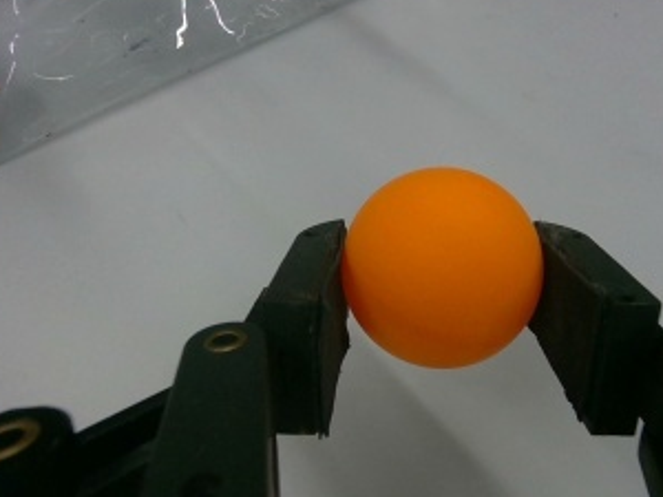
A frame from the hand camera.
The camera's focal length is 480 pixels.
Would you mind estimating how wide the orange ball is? 1.4 inches
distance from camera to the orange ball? 3.0 inches
